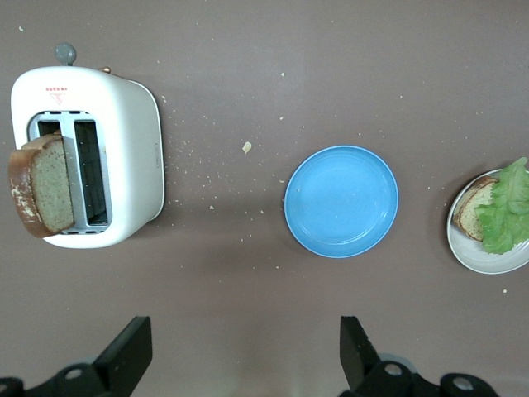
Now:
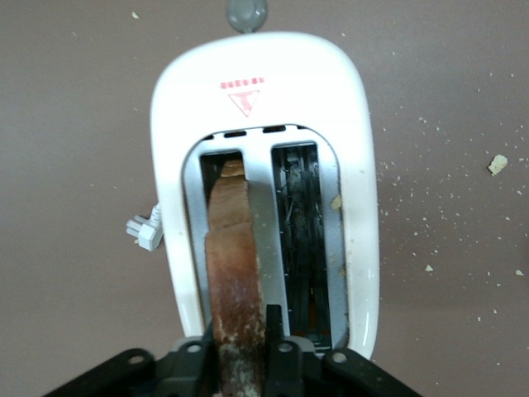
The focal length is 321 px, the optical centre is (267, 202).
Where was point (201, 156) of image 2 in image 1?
[38, 122]
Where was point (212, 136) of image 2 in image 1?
[43, 112]
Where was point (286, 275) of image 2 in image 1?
[84, 184]
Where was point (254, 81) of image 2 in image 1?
[62, 89]
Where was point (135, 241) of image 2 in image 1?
hidden
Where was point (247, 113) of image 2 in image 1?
[59, 103]
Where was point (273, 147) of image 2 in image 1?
[74, 121]
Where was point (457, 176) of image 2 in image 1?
[226, 152]
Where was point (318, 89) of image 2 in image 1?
[93, 96]
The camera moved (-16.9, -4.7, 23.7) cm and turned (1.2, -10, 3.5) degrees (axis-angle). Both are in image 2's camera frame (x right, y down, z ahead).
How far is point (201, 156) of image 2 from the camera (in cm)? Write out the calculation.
In image 1: (38, 122)
Lens distortion: small
Corrected for the turn = (38, 122) rotated by (-1.2, 10, -3.5) degrees = (111, 148)
Shift in x = 111 − 201 = -90 px
Pixels from centre = 111 − 267 = -156 px
Depth = (focal length × move right − pixels from centre × move ahead) ÷ shift = (321 × (-16.9) − (-156) × 23.7) ÷ (-90) = (-5424.9 − (-3697.2)) ÷ (-90) = -1727.7 ÷ (-90) = 19.2 cm
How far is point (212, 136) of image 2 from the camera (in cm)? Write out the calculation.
In image 1: (43, 112)
Lens distortion: small
Corrected for the turn = (43, 112) rotated by (-1.2, 10, -3.5) degrees = (115, 138)
Shift in x = 115 − 212 = -97 px
Pixels from centre = 115 − 267 = -152 px
Depth = (focal length × move right − pixels from centre × move ahead) ÷ shift = (321 × (-16.9) − (-152) × 23.7) ÷ (-97) = (-5424.9 − (-3602.4)) ÷ (-97) = -1822.5 ÷ (-97) = 18.8 cm
